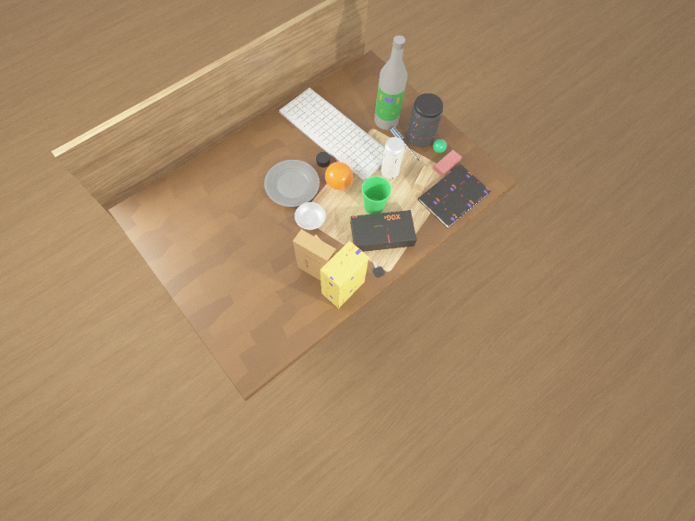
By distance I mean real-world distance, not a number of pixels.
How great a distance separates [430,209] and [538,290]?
978 mm

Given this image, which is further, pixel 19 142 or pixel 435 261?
pixel 19 142

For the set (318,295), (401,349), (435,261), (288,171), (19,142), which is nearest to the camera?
(318,295)

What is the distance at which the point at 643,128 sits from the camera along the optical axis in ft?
7.81

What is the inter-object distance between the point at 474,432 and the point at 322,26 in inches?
60.64

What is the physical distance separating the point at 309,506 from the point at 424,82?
2.08 metres

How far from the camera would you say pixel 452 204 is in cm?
130.2

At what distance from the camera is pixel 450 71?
249.4 centimetres

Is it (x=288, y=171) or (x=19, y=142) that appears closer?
(x=288, y=171)

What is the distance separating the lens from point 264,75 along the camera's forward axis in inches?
53.59

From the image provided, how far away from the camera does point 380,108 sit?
4.405ft

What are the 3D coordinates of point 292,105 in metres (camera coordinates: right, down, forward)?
(-0.171, -0.480, 1.417)

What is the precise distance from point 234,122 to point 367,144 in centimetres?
42.6

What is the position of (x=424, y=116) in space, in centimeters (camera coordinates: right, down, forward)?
(21.2, -39.7, 126.5)

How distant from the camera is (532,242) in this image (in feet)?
6.91

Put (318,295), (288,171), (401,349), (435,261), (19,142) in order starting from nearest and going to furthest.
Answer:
1. (318,295)
2. (288,171)
3. (401,349)
4. (435,261)
5. (19,142)

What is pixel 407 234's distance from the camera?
1227 mm

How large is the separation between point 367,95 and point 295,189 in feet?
1.37

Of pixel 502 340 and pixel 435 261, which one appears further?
pixel 435 261

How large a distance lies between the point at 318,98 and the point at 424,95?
0.34 metres

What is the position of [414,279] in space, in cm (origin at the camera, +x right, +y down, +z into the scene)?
(29.7, 8.2, 202.2)

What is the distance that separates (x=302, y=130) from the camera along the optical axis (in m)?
1.39

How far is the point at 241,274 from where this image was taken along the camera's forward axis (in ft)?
3.99
